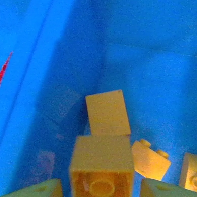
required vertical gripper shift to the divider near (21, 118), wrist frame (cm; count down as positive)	-3
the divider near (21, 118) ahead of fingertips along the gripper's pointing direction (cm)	1
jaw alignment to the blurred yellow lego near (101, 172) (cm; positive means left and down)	0, -1
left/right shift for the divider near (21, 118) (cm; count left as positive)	4
